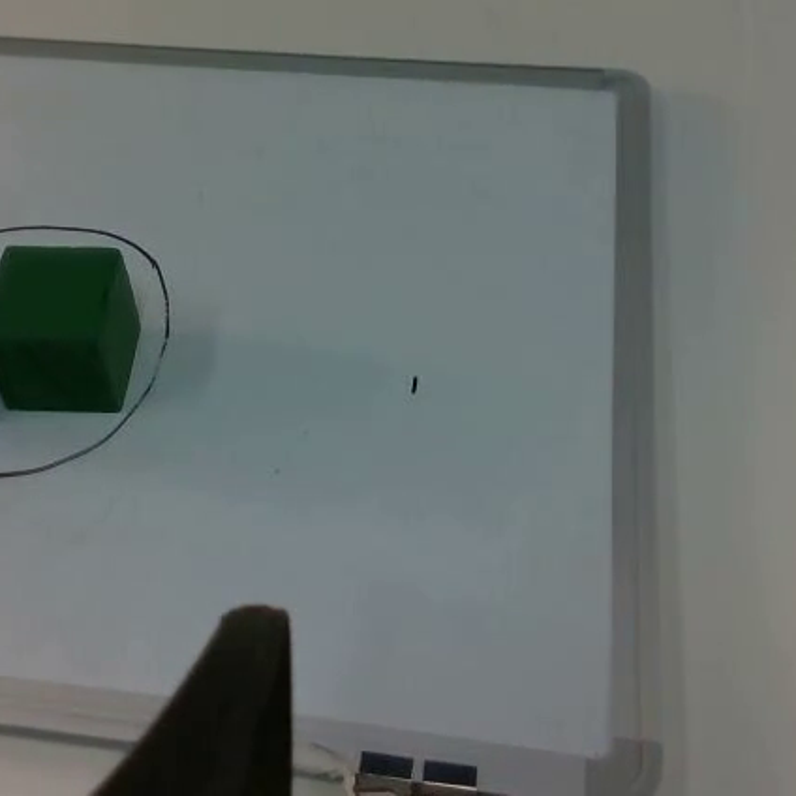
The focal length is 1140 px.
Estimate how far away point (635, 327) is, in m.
0.502
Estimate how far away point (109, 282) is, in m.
0.463
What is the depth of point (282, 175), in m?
0.578
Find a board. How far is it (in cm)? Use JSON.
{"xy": [368, 443], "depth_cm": 46.7}
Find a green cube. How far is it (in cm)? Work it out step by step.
Pixel: (61, 327)
Endpoints: (57, 248), (57, 410)
Size in the image = 410 - 248 = 162 px
Physical size ≈ 6.7 cm
Depth = focal length * physical size / size in the image = 1140 * 6.7 / 162 = 47.1 cm
